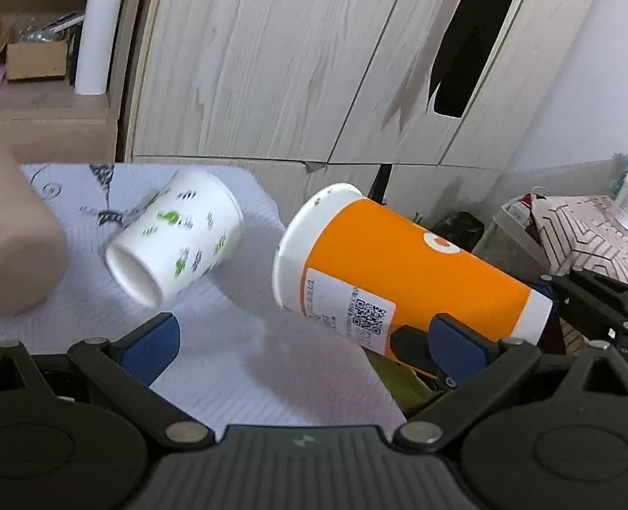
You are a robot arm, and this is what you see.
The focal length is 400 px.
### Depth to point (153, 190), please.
13.3 inches

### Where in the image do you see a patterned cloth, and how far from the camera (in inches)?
(243, 375), 9.6 inches

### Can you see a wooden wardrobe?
yes

